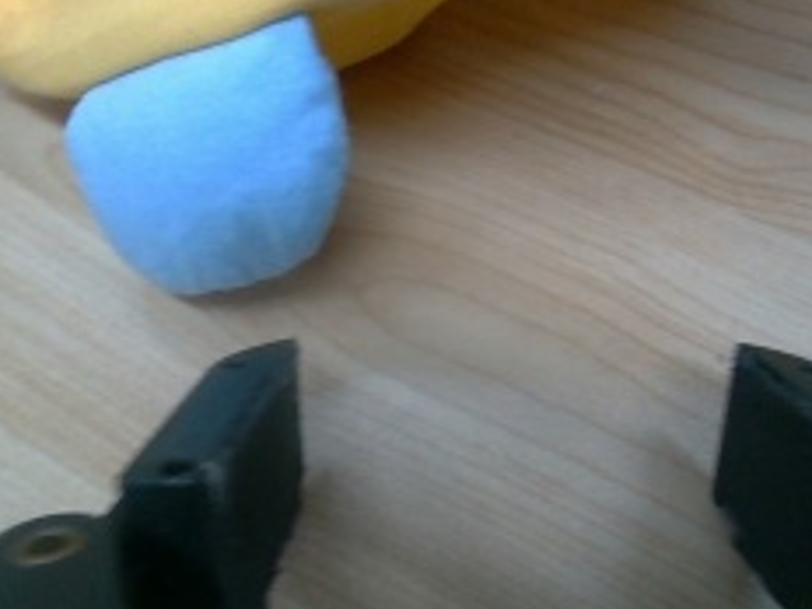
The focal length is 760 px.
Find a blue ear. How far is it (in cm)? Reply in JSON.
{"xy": [208, 141], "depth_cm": 10.0}
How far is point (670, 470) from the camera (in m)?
0.111
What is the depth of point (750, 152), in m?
0.141
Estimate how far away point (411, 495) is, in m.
0.109
